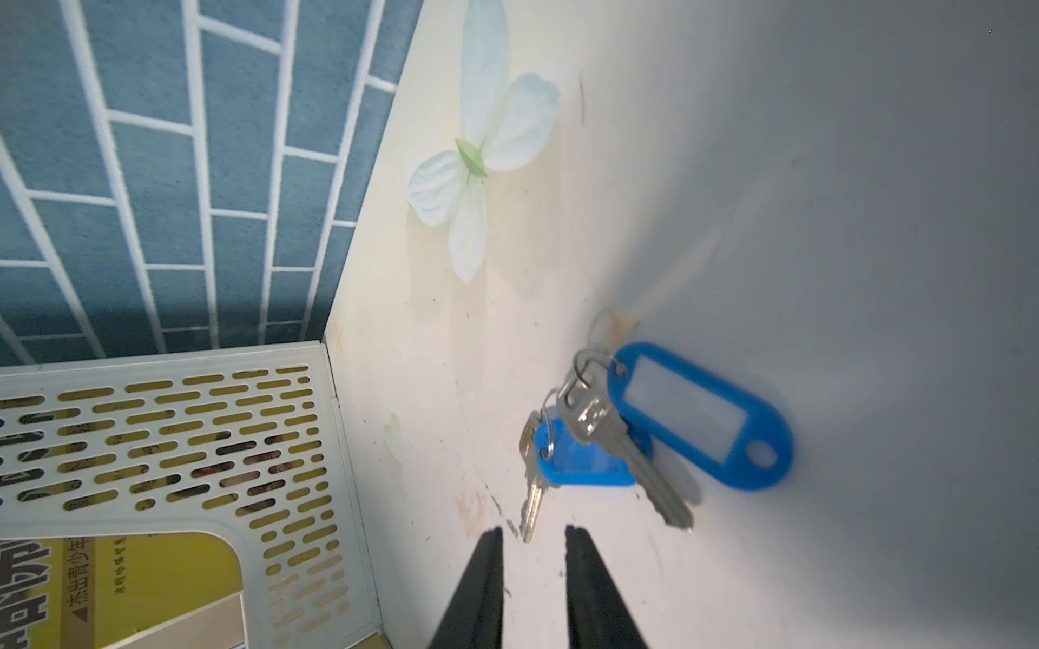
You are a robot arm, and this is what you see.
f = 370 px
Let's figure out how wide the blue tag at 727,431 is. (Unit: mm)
22 mm
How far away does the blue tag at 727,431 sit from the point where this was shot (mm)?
93 mm
